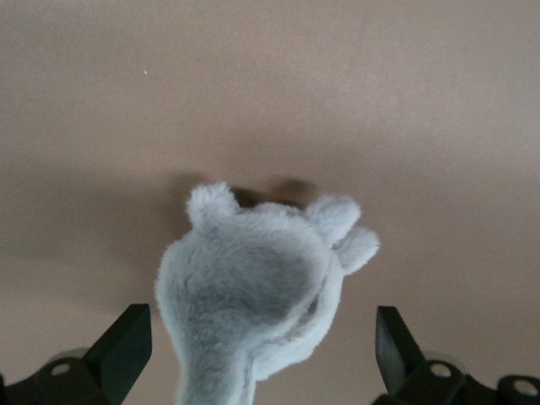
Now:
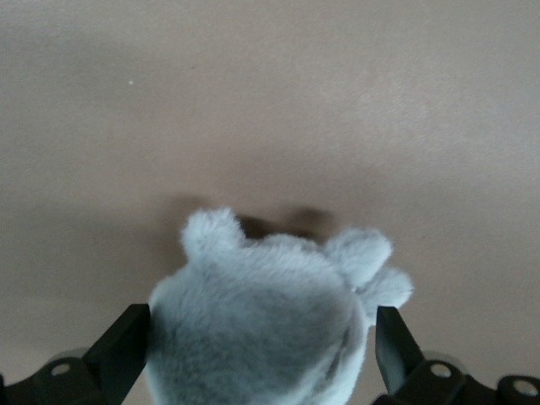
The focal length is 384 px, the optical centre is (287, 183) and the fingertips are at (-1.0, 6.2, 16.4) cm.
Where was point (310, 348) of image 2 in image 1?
[295, 290]
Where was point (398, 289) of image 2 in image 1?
[367, 245]
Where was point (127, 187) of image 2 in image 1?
[142, 162]
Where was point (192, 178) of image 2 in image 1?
[197, 155]
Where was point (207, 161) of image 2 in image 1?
[210, 141]
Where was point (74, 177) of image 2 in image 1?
[96, 153]
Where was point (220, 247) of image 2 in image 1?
[219, 214]
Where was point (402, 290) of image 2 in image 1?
[371, 246]
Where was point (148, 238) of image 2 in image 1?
[159, 207]
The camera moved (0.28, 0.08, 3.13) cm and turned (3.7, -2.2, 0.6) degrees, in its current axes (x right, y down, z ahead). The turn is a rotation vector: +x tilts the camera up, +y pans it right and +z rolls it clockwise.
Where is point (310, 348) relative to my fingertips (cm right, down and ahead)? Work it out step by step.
In image 1: (295, 290)
Lens distortion: small
Without the rotation = (295, 290) rotated by (-3.7, 2.2, -0.6) degrees = (311, 317)
Disparity in y = 317 - 348 = -31 px
Pixels from centre = 317 - 183 = 134 px
Depth = (focal length * move down - pixels from centre * move ahead) / disparity = (384 * 0.08 - 134 * 3.13) / (-31) = (30.72 - 419.42) / (-31) = -388.7 / (-31) = 12.5 cm
Right of the camera = (x - centre x) * depth / focal length = (310 - 287) * 12.5 / 384 = 0.7 cm
Down from the camera = (y - centre y) * depth / focal length = (348 - 183) * 12.5 / 384 = 5.4 cm
From the fingertips = (right, down, depth) - fingertips = (0.7, 5.4, 12.5) - (-1.0, 6.2, 16.4) = (1.7, -0.8, -3.9) cm
Between the fingers? maybe
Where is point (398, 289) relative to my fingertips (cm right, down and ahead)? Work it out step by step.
In image 1: (367, 245)
Lens distortion: small, but the point shifts too little to triangulate reliably
Depth by eye ~ 16.6 cm
Right of the camera = (x - centre x) * depth / focal length = (398 - 287) * 16.6 / 384 = 4.8 cm
Down from the camera = (y - centre y) * depth / focal length = (289 - 183) * 16.6 / 384 = 4.6 cm
From the fingertips = (right, down, depth) - fingertips = (4.8, 4.6, 16.6) - (-1.0, 6.2, 16.4) = (5.8, -1.6, 0.2) cm
Between the fingers? no
